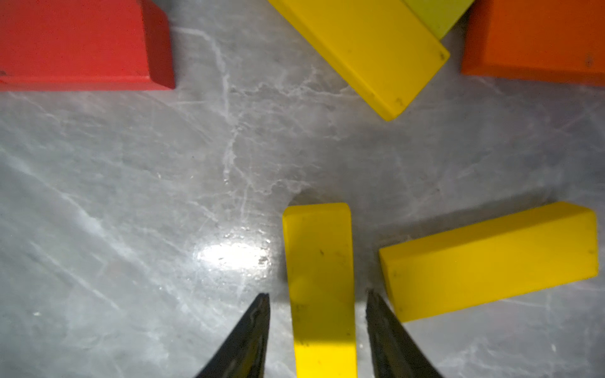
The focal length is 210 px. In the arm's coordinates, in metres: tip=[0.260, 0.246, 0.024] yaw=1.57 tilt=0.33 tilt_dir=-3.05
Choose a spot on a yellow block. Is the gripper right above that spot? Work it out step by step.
Yellow block: at (319, 262)
Where the gripper would land: (310, 303)
Error right in the image ≈ 0.004 m
Error up in the image ≈ 0.019 m
Image right, in the arm's axes = (cos(yaw), sin(yaw)) = (cos(1.57), sin(1.57)) = (0.001, 1.000)
Image up, in the arm's axes = (-sin(yaw), cos(yaw)) = (-1.000, 0.001)
Move = error right × image right + error up × image up = 0.004 × (0.001, 1.000) + 0.019 × (-1.000, 0.001) = (-0.019, 0.004) m
Target = tip + move = (0.260, 0.246) + (-0.019, 0.004) = (0.241, 0.250) m
Distance to move = √((-0.019)² + 0.004²) = 0.019 m
Lined up (within 0.02 m)? 0.019 < 0.02, so yes
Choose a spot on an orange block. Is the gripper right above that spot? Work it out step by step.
Orange block: at (536, 39)
Where the gripper would land: (310, 303)
Error right in the image ≈ 0.083 m
Error up in the image ≈ 0.104 m
Image right, in the arm's axes = (cos(yaw), sin(yaw)) = (cos(1.57), sin(1.57)) = (0.001, 1.000)
Image up, in the arm's axes = (-sin(yaw), cos(yaw)) = (-1.000, 0.001)
Move = error right × image right + error up × image up = 0.083 × (0.001, 1.000) + 0.104 × (-1.000, 0.001) = (-0.104, 0.083) m
Target = tip + move = (0.260, 0.246) + (-0.104, 0.083) = (0.156, 0.329) m
Distance to move = √((-0.104)² + 0.083²) = 0.133 m
Lined up (within 0.02 m)? 0.133 ≥ 0.02, so no
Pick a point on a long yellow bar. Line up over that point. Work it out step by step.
Long yellow bar: at (366, 55)
Where the gripper would land: (310, 303)
Error right in the image ≈ 0.020 m
Error up in the image ≈ 0.097 m
Image right, in the arm's axes = (cos(yaw), sin(yaw)) = (cos(1.57), sin(1.57)) = (0.001, 1.000)
Image up, in the arm's axes = (-sin(yaw), cos(yaw)) = (-1.000, 0.001)
Move = error right × image right + error up × image up = 0.020 × (0.001, 1.000) + 0.097 × (-1.000, 0.001) = (-0.097, 0.020) m
Target = tip + move = (0.260, 0.246) + (-0.097, 0.020) = (0.163, 0.266) m
Distance to move = √((-0.097)² + 0.020²) = 0.099 m
Lined up to begin with (within 0.02 m)? 0.099 ≥ 0.02, so no
